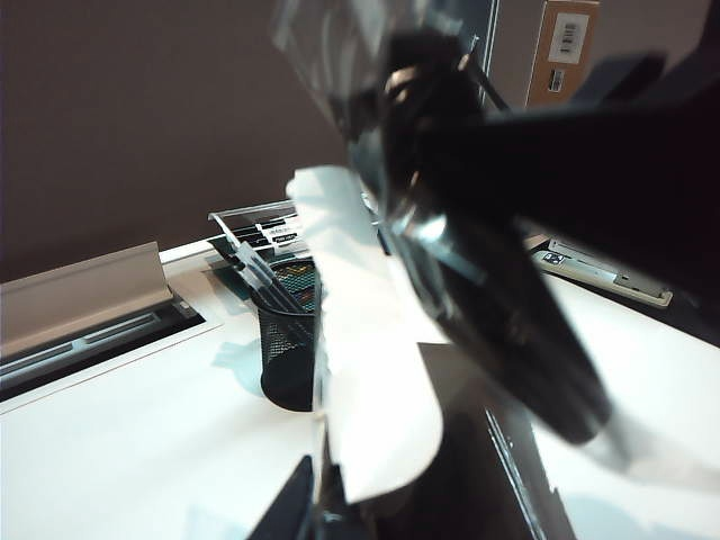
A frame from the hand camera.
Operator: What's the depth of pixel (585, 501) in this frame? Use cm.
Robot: 36.5 cm
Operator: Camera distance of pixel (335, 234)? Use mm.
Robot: 140 mm
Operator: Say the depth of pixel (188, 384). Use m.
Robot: 0.450 m
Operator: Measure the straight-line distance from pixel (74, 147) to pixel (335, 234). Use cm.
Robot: 46.5 cm
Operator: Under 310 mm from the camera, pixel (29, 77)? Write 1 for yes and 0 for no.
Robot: 0
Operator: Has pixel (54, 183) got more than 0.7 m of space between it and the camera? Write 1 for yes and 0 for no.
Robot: 0
